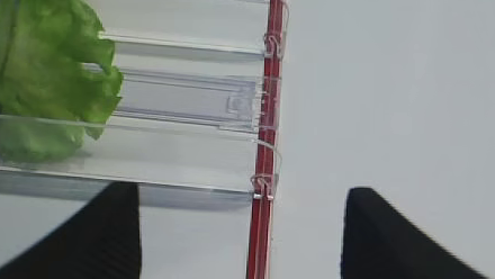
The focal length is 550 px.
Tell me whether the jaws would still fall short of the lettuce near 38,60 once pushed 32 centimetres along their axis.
No
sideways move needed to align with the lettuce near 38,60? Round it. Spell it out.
Left by eleven centimetres
